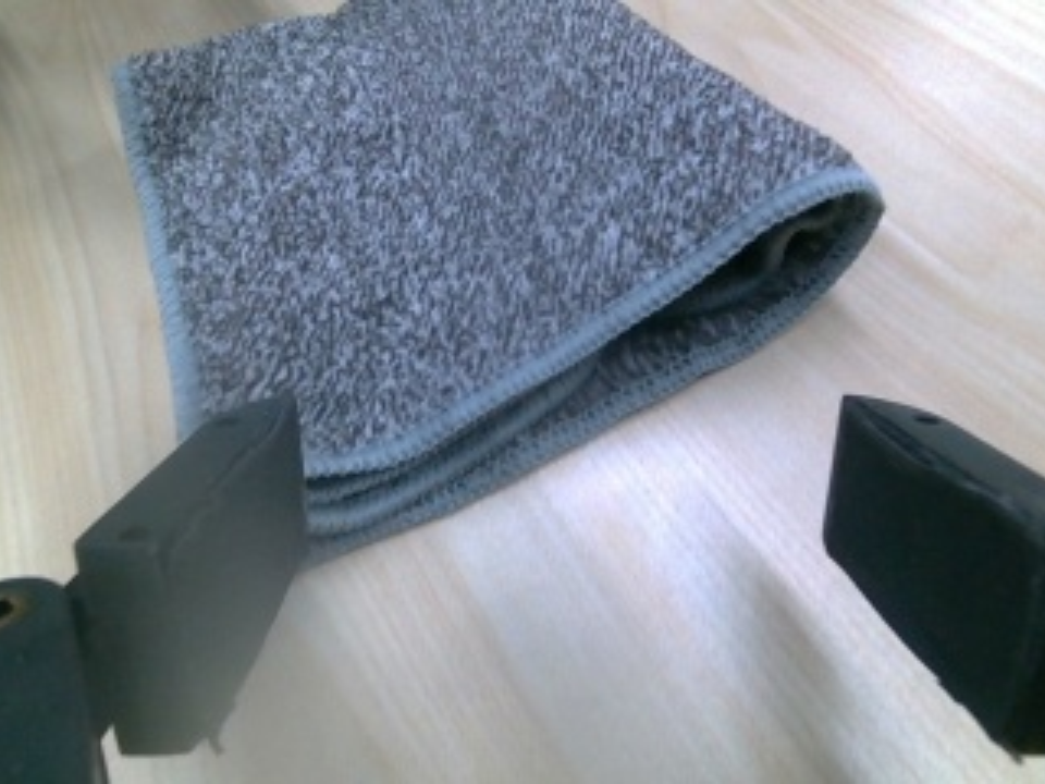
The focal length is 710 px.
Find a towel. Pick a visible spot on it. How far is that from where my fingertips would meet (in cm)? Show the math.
Where the fingertips would meet: pixel (561, 432), depth ≈ 11.2 cm
Towel: pixel (468, 210), depth ≈ 15.2 cm
Forward = object depth - fingertip depth = 15.2 - 11.2 = 4.0 cm
Right of the fingertips ≈ -1.7 cm
Down from the fingertips ≈ -4.5 cm
Straight-line distance = √(forward² + right² + down²) = √(4.0² + (-1.7)² + (-4.5)²) = 6.3 cm
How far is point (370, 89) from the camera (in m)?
0.179
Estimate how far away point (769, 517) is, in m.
0.129
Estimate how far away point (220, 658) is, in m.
0.071
